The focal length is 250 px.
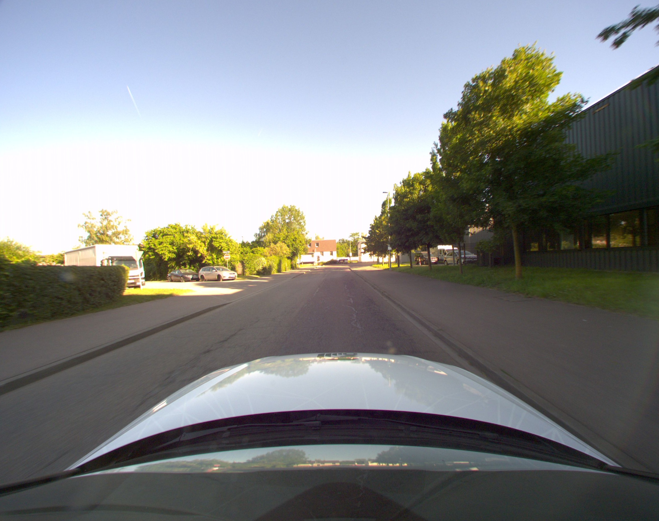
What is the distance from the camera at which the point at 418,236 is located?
17526 millimetres

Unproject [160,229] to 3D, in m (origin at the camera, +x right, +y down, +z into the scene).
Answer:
(-20.67, -3.51, 29.37)

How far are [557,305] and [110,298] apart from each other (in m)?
16.4

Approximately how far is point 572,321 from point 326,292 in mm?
8628

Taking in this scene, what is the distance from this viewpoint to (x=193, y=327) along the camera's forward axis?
21.8 feet

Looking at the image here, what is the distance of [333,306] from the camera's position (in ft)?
27.0

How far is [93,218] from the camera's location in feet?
139

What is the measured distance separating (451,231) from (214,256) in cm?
2478

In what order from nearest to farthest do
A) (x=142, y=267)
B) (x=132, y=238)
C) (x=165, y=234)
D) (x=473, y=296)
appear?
1. (x=473, y=296)
2. (x=142, y=267)
3. (x=165, y=234)
4. (x=132, y=238)

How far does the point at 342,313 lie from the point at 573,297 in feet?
20.3

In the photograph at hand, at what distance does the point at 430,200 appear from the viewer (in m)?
15.2

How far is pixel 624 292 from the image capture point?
6087mm

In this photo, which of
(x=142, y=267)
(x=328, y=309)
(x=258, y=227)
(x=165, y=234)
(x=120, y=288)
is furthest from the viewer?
(x=258, y=227)

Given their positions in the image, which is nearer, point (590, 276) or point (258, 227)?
point (590, 276)

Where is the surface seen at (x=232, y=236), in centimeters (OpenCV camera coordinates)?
(-1255, -276, 3039)

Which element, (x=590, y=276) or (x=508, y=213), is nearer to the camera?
(x=508, y=213)

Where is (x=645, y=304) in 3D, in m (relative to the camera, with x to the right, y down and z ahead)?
(6.64, 0.95, 5.25)

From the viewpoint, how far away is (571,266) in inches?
522

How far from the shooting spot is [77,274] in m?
8.54

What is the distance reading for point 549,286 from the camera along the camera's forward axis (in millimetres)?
7547

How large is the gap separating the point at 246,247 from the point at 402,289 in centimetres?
5217

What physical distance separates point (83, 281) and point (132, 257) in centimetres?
1243

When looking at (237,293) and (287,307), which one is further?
(237,293)
